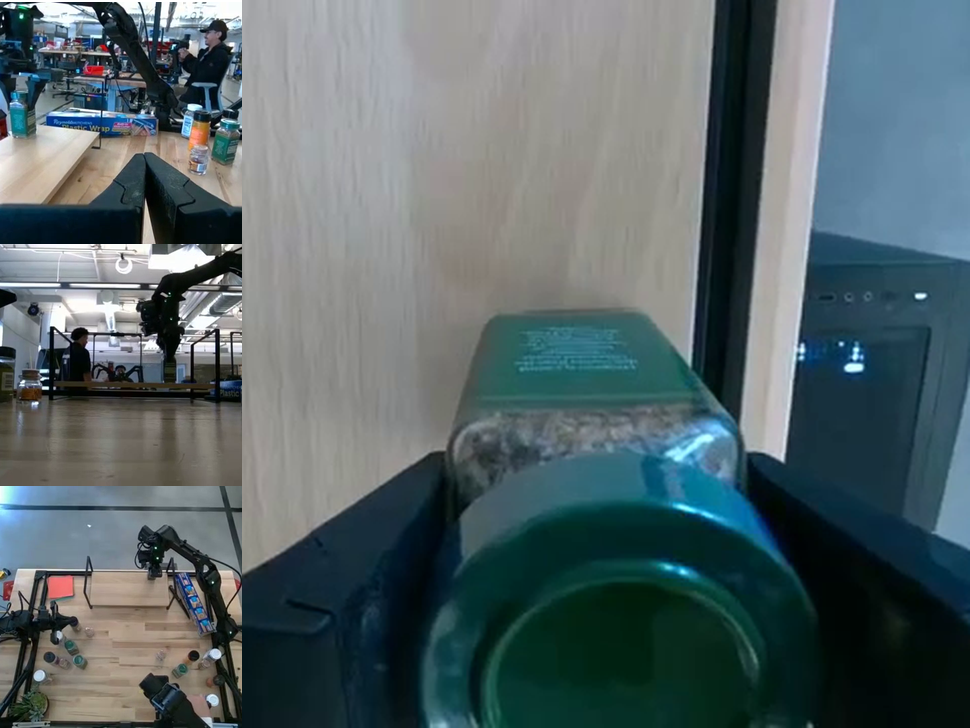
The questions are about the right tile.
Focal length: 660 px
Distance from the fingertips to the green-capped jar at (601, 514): 0.043 m.
